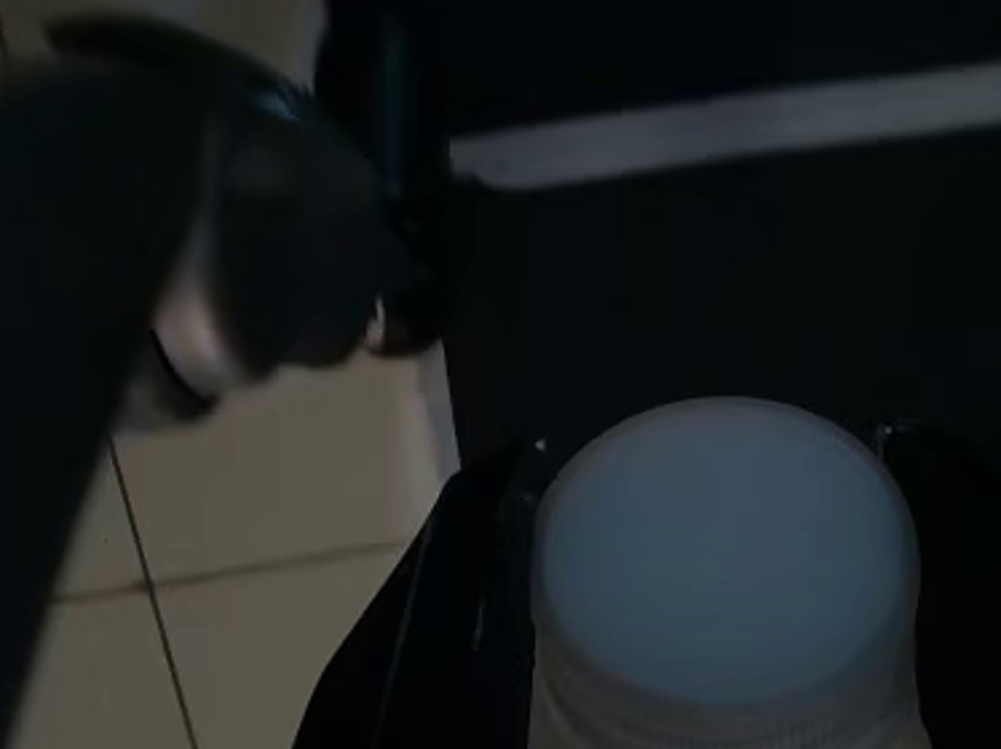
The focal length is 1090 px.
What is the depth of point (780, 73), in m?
0.567
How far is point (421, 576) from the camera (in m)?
0.083
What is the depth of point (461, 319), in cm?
58.9
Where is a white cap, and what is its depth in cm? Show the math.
Pixel: (723, 541)
Endpoints: (536, 608), (914, 608)
Size in pixels = 914 - 536 = 378 px
Physical size ≈ 3.0 cm
Distance from the camera = focal length · physical size / size in pixels = 1090 · 3.0 / 378 = 8.7 cm
